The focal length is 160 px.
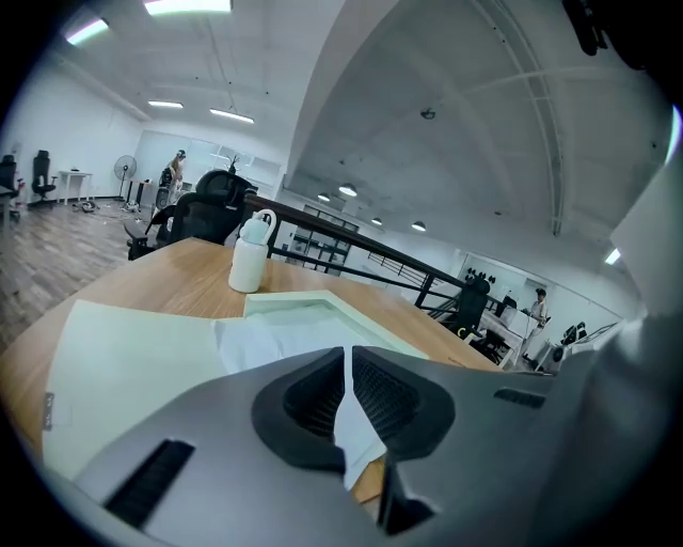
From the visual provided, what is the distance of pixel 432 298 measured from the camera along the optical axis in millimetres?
4022

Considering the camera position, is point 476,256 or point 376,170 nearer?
point 376,170

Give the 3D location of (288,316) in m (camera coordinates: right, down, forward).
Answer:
(-0.120, 0.099, 0.338)

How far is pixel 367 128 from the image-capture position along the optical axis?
261.3 cm

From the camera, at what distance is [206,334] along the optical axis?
0.20m

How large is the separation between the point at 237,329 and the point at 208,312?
3.18 inches

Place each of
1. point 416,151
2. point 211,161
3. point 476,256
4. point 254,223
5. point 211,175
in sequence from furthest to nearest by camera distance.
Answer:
point 476,256, point 211,161, point 416,151, point 211,175, point 254,223

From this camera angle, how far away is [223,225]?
772 millimetres

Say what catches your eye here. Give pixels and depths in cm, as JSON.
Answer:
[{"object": "sheet", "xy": [278, 341], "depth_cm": 26.3}]

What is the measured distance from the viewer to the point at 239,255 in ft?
1.15

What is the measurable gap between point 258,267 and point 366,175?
493.5 centimetres

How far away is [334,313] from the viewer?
1.284 ft

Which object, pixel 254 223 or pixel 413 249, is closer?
pixel 254 223

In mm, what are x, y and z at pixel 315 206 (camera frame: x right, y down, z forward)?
(-1161, -2718, 6386)

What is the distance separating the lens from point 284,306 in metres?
0.34

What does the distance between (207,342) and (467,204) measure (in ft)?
17.20

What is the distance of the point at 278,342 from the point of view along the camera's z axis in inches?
10.26

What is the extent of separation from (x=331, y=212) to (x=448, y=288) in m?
5.32
